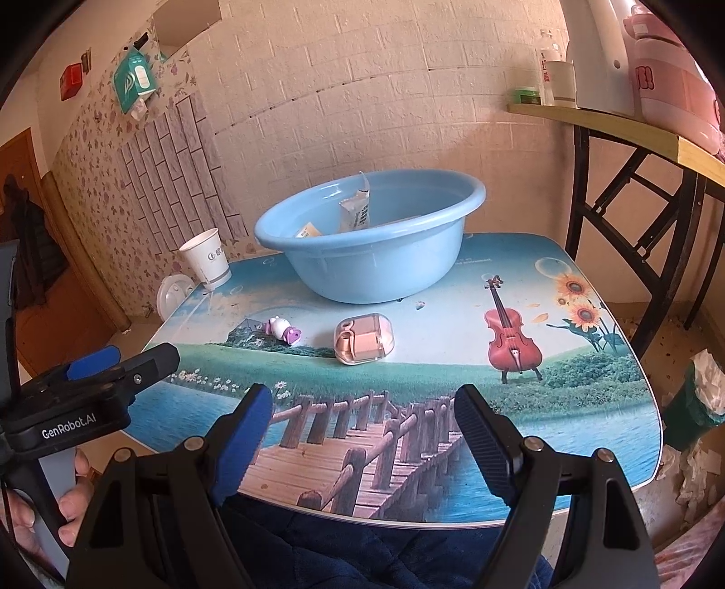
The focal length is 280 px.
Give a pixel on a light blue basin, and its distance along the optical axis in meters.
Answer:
(363, 263), 0.228 meters

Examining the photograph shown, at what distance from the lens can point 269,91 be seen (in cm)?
58.1

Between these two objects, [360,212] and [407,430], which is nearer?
[407,430]

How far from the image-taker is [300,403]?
20.5 centimetres

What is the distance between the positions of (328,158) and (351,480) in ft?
2.58

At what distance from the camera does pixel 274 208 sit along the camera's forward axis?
1.069 ft

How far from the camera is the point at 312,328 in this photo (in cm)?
27.7

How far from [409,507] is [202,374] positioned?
0.24m

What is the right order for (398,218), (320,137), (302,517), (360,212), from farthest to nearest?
(320,137)
(398,218)
(360,212)
(302,517)

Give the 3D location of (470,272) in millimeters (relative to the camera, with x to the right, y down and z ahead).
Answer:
(123, -45, 300)

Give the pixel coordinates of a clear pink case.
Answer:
[363, 340]

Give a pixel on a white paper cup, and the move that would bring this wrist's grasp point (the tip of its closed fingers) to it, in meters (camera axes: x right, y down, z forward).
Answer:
(205, 265), offset (-0.250, -0.109, 0.256)

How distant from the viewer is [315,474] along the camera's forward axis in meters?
0.16

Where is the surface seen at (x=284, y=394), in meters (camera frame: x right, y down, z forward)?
(-0.065, 0.069, 0.215)

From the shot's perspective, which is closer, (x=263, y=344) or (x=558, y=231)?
(x=263, y=344)

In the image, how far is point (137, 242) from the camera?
3.567 ft

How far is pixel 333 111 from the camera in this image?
610 millimetres

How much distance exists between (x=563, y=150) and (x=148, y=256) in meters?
1.82

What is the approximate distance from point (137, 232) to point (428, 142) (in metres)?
1.41

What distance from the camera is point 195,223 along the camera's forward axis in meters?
0.95
